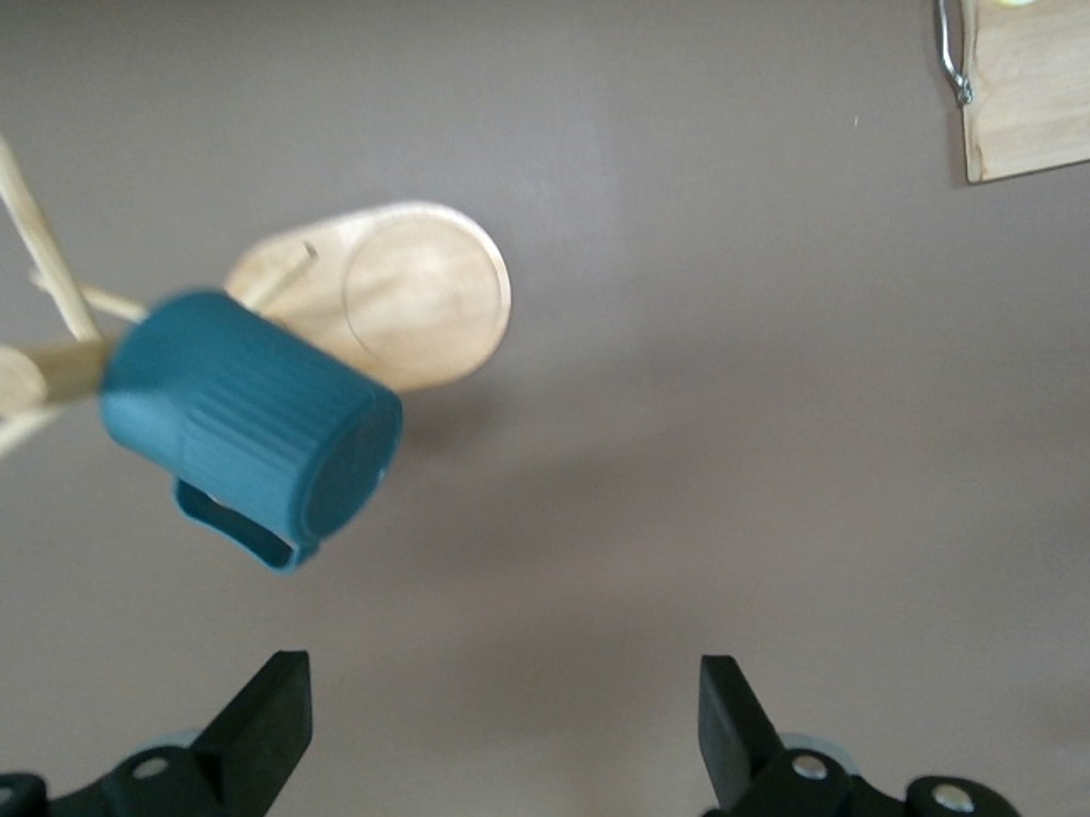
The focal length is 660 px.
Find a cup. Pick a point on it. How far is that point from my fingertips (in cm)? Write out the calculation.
Where the fingertips would meet: pixel (508, 665), depth: about 16.4 cm
Cup: pixel (237, 428), depth: about 25.0 cm
Forward = object depth - fingertip depth = 25.0 - 16.4 = 8.6 cm
Right of the fingertips: about -10.9 cm
Down from the fingertips: about -5.8 cm
Straight-line distance = sqrt(forward^2 + right^2 + down^2) = sqrt(8.6^2 + (-10.9)^2 + (-5.8)^2) = 15.0 cm
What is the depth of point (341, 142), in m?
0.480
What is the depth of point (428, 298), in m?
0.500
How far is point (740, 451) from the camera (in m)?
0.558
